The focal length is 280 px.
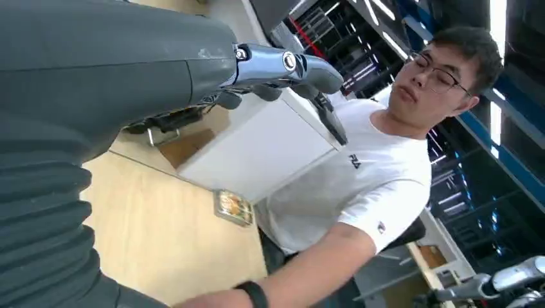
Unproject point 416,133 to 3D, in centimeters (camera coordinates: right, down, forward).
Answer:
(33.2, -5.1, 64.0)

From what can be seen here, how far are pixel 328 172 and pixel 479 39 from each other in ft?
1.29

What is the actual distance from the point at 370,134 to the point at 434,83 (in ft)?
0.55

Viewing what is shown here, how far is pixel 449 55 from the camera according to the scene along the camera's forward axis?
1.772 ft

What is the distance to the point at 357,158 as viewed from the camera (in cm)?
64.1

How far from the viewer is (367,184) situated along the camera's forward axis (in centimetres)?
61.5

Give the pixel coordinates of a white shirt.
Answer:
[378,179]

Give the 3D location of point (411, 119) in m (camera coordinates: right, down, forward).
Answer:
(0.308, -0.080, 0.612)

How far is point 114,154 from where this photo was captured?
0.40m

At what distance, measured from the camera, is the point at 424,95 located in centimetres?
57.6

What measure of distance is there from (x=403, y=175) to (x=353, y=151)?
4.65 inches

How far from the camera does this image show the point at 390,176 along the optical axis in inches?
23.75

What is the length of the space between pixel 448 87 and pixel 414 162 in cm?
16.7

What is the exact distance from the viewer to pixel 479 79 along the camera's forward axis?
53.9cm

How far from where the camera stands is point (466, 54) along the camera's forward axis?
52.7 cm
